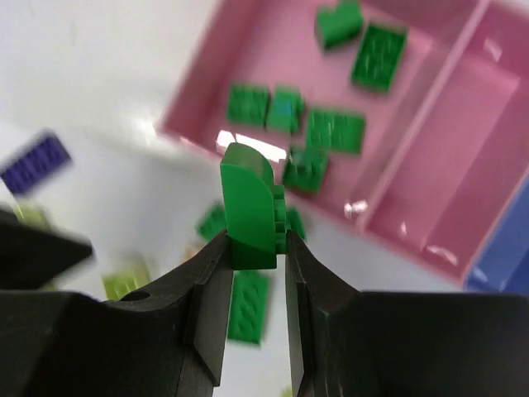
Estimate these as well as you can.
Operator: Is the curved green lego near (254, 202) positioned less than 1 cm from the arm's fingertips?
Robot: no
